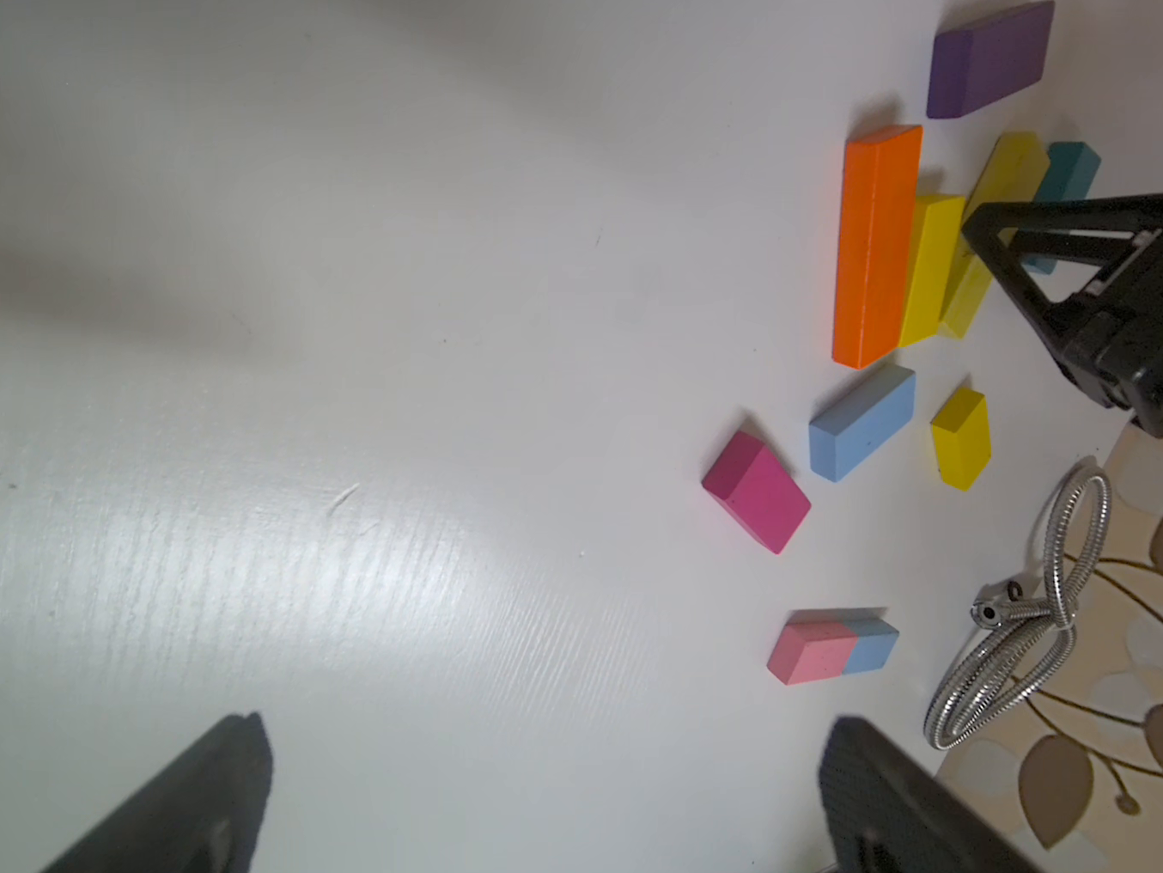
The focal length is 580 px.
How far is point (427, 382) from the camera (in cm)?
16.8
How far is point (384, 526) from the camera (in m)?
0.176
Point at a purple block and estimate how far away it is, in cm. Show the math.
Position in the image: (986, 55)
Edge pixels: (978, 21), (1003, 96)
Size in the image = √((1003 - 978)² + (96 - 21)²) = 79 px
Physical size ≈ 3.3 cm
Depth = focal length · physical size / size in the image = 580 · 3.3 / 79 = 24.2 cm
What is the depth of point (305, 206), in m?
0.137
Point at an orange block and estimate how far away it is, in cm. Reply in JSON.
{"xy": [883, 159], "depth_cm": 21.8}
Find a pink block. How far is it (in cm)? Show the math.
Position in the image: (751, 485)
Edge pixels: (734, 516), (783, 467)
Size in the image = √((783 - 734)² + (516 - 467)²) = 69 px
Physical size ≈ 3.0 cm
Depth = focal length · physical size / size in the image = 580 · 3.0 / 69 = 25.2 cm
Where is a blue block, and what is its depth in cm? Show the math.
Position in the image: (871, 410)
Edge pixels: (810, 464), (914, 374)
Size in the image = √((914 - 810)² + (464 - 374)²) = 138 px
Physical size ≈ 6.6 cm
Depth = focal length · physical size / size in the image = 580 · 6.6 / 138 = 27.7 cm
